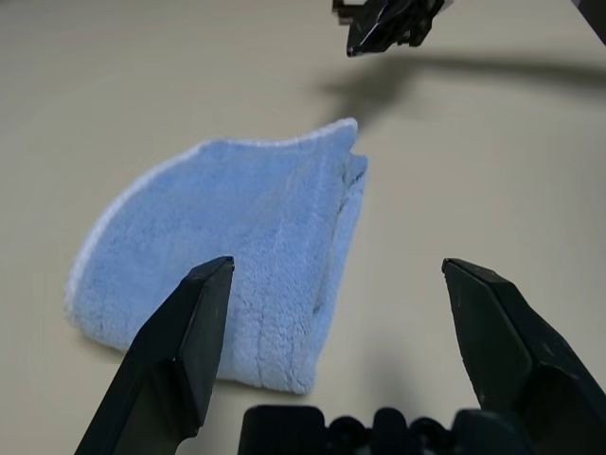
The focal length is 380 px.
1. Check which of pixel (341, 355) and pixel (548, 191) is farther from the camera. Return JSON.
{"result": "pixel (548, 191)"}
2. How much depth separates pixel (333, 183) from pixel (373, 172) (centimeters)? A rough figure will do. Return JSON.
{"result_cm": 5}
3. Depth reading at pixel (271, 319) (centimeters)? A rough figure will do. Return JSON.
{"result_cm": 17}
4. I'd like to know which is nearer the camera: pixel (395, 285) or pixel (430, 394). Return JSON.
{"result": "pixel (430, 394)"}
